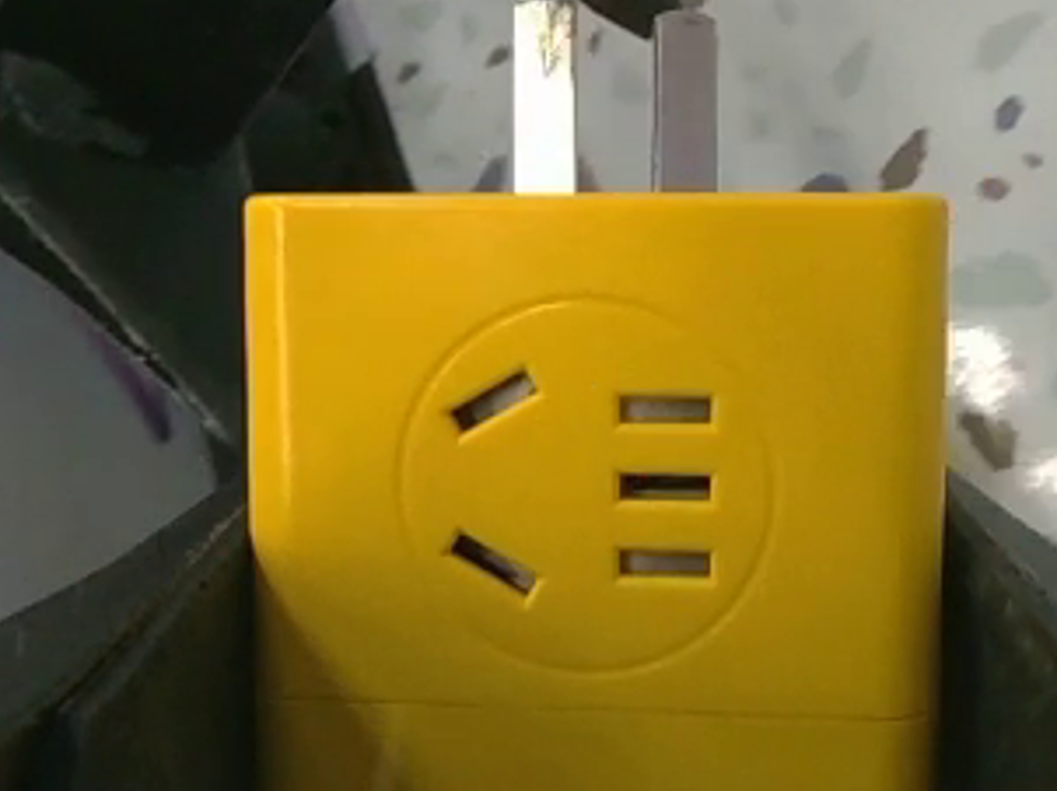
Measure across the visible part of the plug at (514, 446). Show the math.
True size ≈ 5.7 cm
Opposite edges: (250, 446), (939, 446)
Size in the image = 939 - 250 = 689 px
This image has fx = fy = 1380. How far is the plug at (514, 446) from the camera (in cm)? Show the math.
Depth = focal length * true size / size in the image = 1380 * 5.7 / 689 = 11.4 cm
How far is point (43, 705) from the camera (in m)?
0.082
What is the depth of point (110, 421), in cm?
58.2
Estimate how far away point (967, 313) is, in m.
0.355
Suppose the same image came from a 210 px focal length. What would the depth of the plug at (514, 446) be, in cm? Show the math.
Depth = focal length * true size / size in the image = 210 * 5.7 / 689 = 1.7 cm
